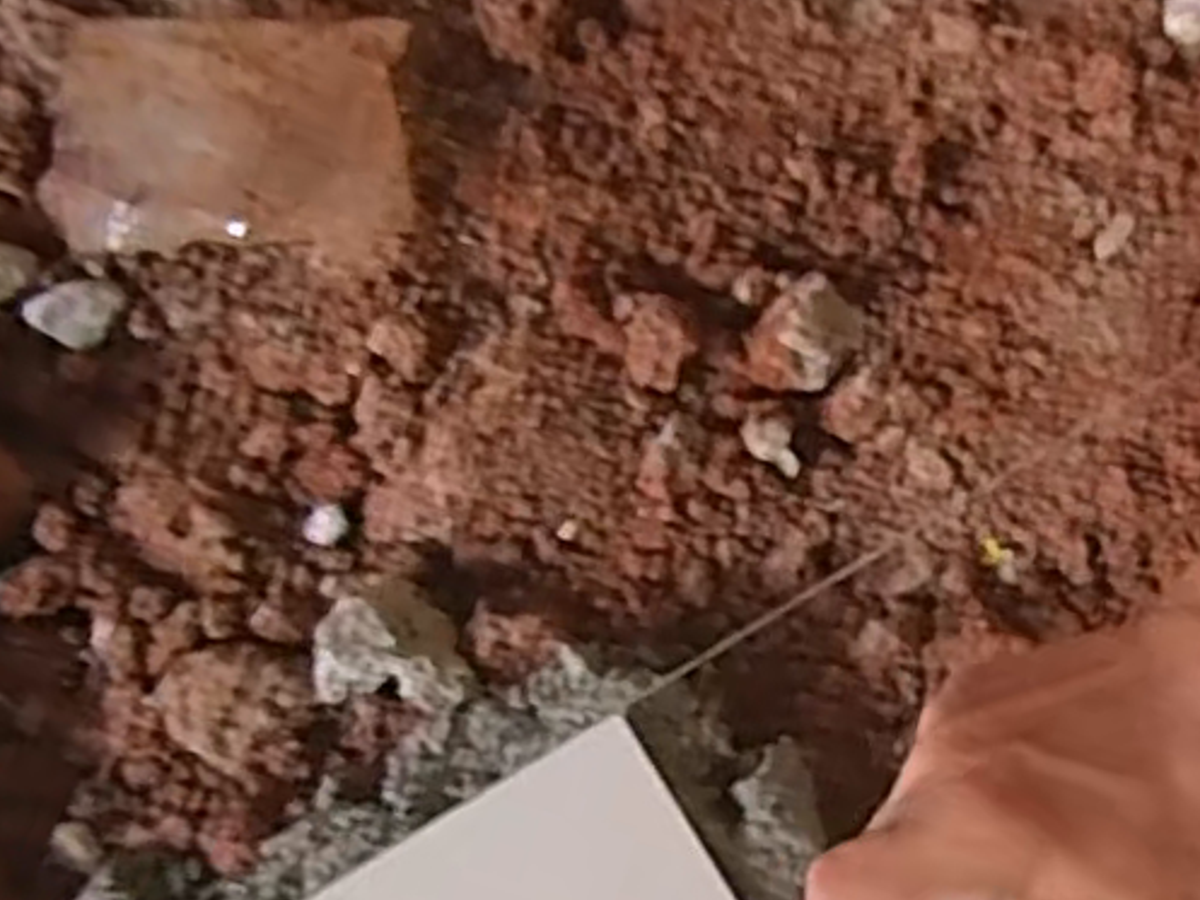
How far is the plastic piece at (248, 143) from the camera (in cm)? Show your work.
Endpoints: (39, 180), (412, 180)
Physical size ~ 14.5 cm
Size in the image = 412 - 39 = 373 px
Focal length ~ 1410 px
Depth = focal length * physical size / size in the image = 1410 * 14.5 / 373 = 54.8 cm
